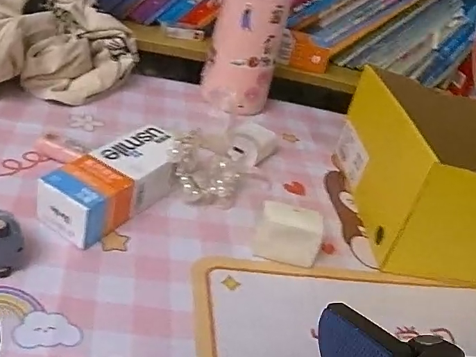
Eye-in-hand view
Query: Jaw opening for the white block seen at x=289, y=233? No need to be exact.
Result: Around 54 mm, I'd say.
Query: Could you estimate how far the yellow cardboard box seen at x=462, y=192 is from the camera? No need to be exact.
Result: About 377 mm from the camera.
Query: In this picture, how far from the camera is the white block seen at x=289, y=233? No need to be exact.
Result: Its depth is about 403 mm.
